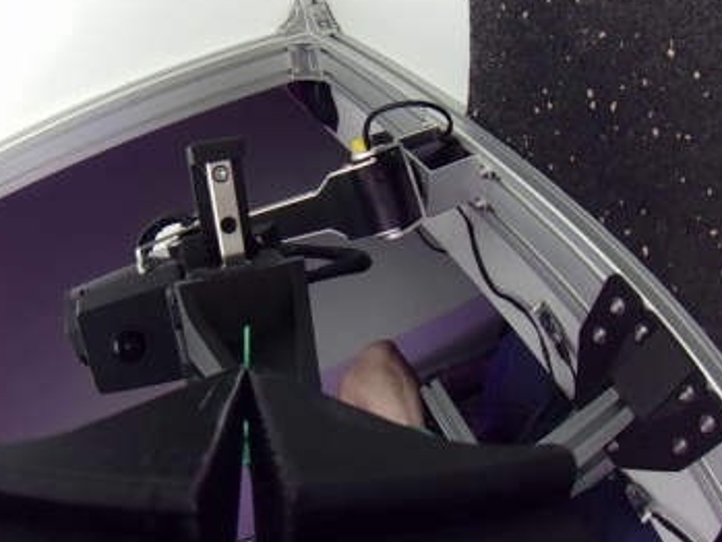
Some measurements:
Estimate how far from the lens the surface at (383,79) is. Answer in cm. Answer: Roughly 54.3 centimetres
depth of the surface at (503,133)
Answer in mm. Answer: Roughly 424 millimetres
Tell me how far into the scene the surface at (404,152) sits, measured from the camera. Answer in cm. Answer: Roughly 43.9 centimetres
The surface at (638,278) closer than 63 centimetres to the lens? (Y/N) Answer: Y
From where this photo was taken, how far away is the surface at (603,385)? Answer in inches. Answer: Roughly 11.9 inches
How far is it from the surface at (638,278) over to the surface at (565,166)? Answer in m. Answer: Roughly 0.111 metres
